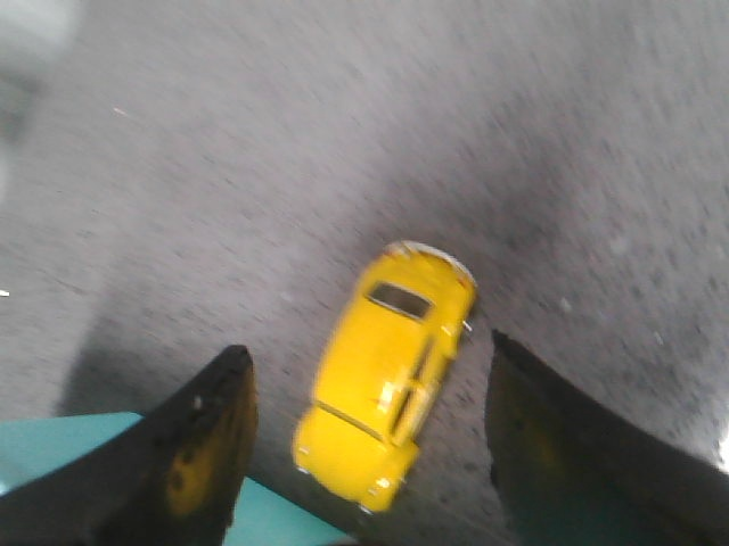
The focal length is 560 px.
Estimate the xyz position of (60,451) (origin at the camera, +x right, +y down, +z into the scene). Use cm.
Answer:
(-11.5, 7.6, 21.3)

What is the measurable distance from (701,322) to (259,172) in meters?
0.20

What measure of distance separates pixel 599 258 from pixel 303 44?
17.3 centimetres

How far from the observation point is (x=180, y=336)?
28.4 cm

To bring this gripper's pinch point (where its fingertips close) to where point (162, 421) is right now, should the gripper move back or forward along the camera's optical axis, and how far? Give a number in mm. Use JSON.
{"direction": "back", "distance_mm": 41}

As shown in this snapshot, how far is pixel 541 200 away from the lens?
0.733ft

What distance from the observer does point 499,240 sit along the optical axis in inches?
8.97

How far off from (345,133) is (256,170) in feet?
0.17

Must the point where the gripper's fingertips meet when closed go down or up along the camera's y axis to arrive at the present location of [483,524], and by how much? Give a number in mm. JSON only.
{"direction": "down", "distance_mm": 72}

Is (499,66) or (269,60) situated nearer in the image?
(499,66)

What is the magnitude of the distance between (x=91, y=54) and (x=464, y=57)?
0.758 feet

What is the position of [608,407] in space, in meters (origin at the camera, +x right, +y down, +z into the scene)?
(0.088, 0.057, 0.204)

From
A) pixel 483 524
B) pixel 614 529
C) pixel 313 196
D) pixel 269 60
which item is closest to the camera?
pixel 614 529

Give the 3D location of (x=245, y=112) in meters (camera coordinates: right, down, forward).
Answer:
(-0.061, -0.071, 0.288)

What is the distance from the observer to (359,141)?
260 millimetres

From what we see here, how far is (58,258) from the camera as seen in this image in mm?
326

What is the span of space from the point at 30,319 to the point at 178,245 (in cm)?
11.2

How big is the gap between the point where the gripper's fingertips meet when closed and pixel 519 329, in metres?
0.12

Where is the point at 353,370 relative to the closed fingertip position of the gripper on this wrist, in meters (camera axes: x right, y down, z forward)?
(-0.004, 0.011, 0.087)

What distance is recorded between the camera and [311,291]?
259 millimetres

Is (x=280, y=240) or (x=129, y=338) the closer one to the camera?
(x=280, y=240)

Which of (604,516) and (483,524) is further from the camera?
(483,524)

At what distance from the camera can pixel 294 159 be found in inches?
10.73

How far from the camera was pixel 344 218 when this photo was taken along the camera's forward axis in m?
0.26

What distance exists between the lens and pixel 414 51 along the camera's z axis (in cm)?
25.6

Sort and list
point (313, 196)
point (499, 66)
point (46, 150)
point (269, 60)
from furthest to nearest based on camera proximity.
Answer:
point (46, 150) → point (269, 60) → point (313, 196) → point (499, 66)

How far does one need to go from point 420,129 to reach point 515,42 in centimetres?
5.2
